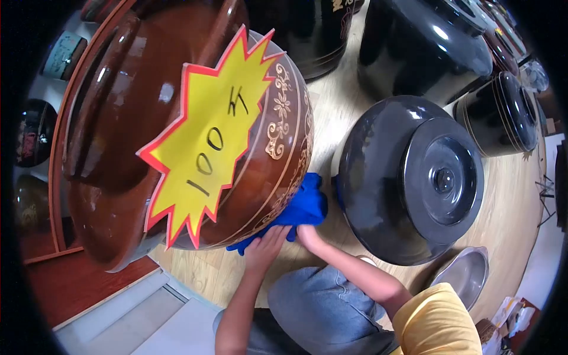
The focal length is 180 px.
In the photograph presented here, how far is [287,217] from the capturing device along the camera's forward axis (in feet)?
1.08

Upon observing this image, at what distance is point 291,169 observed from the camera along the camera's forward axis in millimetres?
234

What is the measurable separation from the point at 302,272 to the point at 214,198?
0.814 ft

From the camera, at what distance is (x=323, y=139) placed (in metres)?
0.54

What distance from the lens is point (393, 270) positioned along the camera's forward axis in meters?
0.52

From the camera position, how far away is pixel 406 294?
25.5cm

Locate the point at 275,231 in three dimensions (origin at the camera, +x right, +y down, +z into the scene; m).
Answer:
(-0.031, 0.083, 0.336)

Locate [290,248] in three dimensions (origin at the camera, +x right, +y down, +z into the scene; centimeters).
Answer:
(-0.3, 19.5, 55.9)

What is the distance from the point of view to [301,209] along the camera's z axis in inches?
13.24

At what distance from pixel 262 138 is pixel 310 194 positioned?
19.1cm

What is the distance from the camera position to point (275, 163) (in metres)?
0.21

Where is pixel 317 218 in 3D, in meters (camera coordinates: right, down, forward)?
(0.050, 0.061, 0.350)

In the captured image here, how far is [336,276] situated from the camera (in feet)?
1.08

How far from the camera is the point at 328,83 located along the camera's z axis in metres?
0.53

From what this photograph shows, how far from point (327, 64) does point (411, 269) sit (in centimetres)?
75.1
